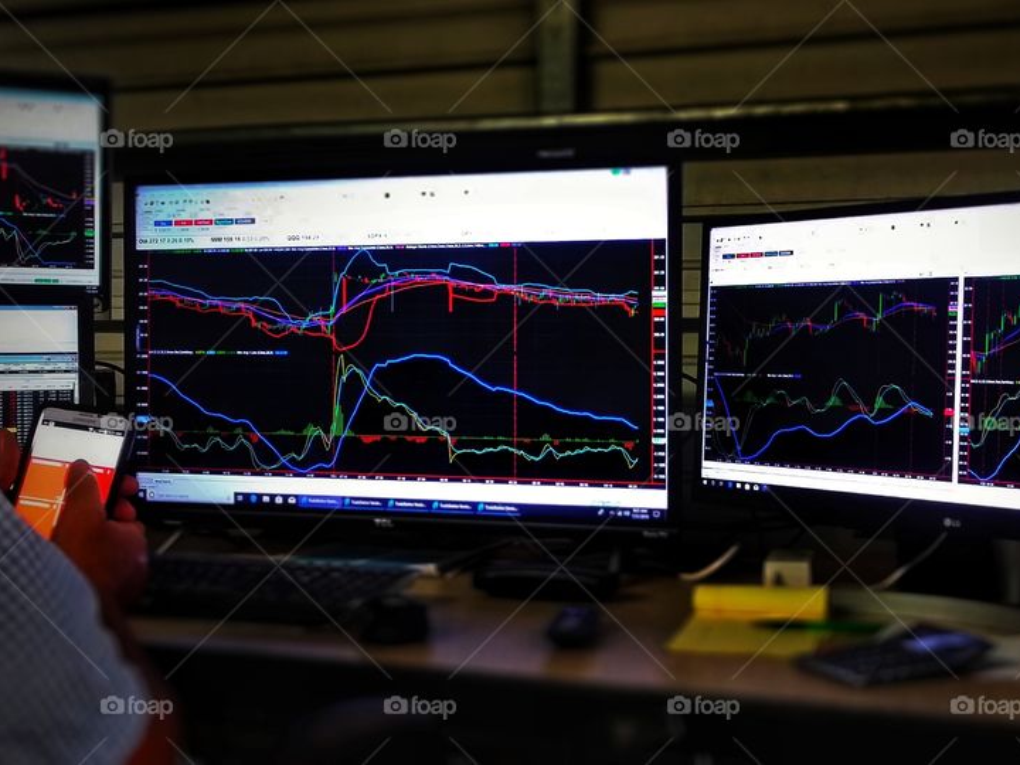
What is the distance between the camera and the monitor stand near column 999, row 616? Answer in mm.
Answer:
The monitor stand near column 999, row 616 has a depth from the camera of 1063 millimetres.
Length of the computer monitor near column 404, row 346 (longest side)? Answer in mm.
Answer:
The longest measurement of the computer monitor near column 404, row 346 is around 563 millimetres.
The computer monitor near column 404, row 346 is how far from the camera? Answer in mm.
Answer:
From the viewpoint of this photo, the computer monitor near column 404, row 346 is 1264 millimetres away.
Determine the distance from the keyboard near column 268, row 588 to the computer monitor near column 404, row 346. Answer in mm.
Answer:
The distance of the keyboard near column 268, row 588 from the computer monitor near column 404, row 346 is about 307 millimetres.
